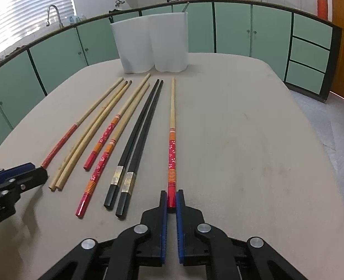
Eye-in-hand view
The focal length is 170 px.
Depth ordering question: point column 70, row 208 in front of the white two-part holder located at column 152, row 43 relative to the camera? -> Yes
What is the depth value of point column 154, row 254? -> ~5.8 cm
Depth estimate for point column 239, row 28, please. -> ~122.1 cm
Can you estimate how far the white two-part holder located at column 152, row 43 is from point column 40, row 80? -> ~138.5 cm
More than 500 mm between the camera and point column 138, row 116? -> No
